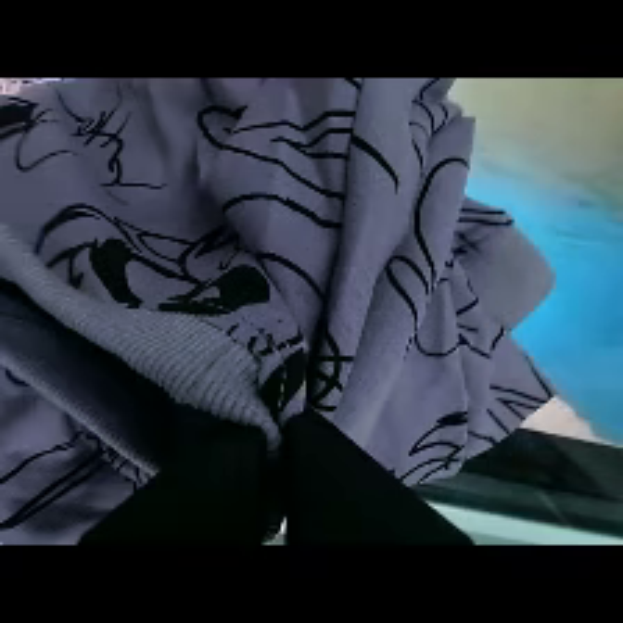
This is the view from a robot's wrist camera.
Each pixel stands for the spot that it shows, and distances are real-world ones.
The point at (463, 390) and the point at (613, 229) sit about 0.130 m from each other.
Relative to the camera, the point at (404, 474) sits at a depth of 0.342 m.
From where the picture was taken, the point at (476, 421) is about 0.345 m away.
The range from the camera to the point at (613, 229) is 0.355 m.
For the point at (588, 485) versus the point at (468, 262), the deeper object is the point at (588, 485).
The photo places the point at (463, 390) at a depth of 0.327 m.
